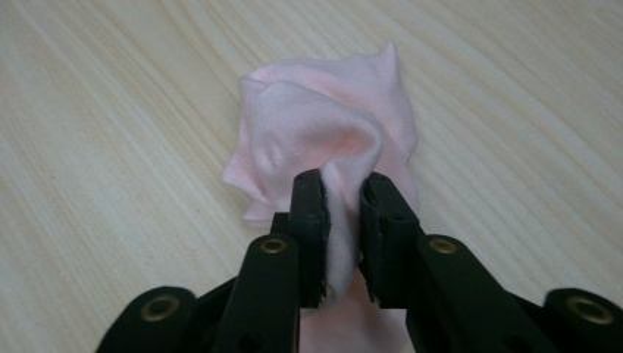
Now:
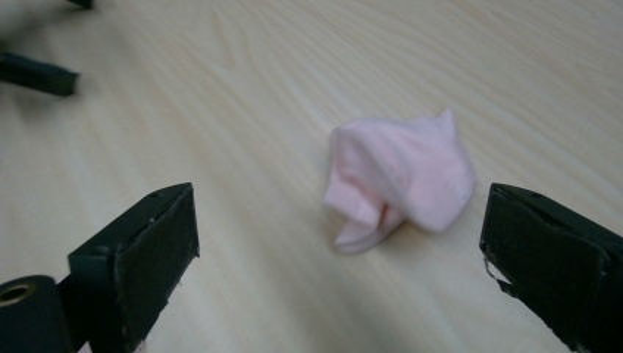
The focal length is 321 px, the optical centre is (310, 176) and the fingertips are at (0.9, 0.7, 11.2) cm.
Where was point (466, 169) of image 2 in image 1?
[404, 127]
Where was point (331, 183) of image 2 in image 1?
[237, 148]
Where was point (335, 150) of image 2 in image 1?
[243, 107]
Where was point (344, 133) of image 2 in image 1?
[250, 82]
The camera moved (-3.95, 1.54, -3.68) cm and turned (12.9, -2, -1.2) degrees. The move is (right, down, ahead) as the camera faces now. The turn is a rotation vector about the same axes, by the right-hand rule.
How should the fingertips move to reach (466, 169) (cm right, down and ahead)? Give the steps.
Same point in image 1: (404, 127)
Lens distortion: small
Without the rotation = (404, 127) rotated by (-12.9, 2, 1.2) degrees = (416, 202)
Disparity in x = 416 − 466 = -50 px
Pixels from centre = 416 − 310 = 106 px
Depth = (focal length × move right − pixels from centre × move ahead) / disparity = (321 × (-3.95) − 106 × (-3.68)) / (-50) = (-1267.95 − (-390.08)) / (-50) = -877.87 / (-50) = 17.6 cm
Right of the camera = (x − centre x) × depth / focal length = (466 − 310) × 17.6 / 321 = 8.6 cm
Down from the camera = (y − centre y) × depth / focal length = (169 − 176) × 17.6 / 321 = -0.4 cm
From the fingertips = (right, down, depth) − fingertips = (8.6, -0.4, 17.6) − (0.9, 0.7, 11.2) = (7.7, -1.1, 6.4) cm
Between the fingers? no
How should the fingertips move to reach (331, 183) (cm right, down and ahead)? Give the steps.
Same point in image 1: (237, 148)
Lens distortion: small
Without the rotation = (237, 148) rotated by (-12.9, 2, 1.2) degrees = (248, 219)
Disparity in x = 248 − 331 = -83 px
Pixels from centre = 248 − 310 = -62 px
Depth = (focal length × move right − pixels from centre × move ahead) / disparity = (321 × (-3.95) − (-62) × (-3.68)) / (-83) = (-1267.95 − 228.16) / (-83) = -1496.11 / (-83) = 18.0 cm
Right of the camera = (x − centre x) × depth / focal length = (331 − 310) × 18.0 / 321 = 1.2 cm
Down from the camera = (y − centre y) × depth / focal length = (183 − 176) × 18.0 / 321 = 0.4 cm
From the fingertips = (right, down, depth) − fingertips = (1.2, 0.4, 18.0) − (0.9, 0.7, 11.2) = (0.3, -0.3, 6.8) cm
Between the fingers? no
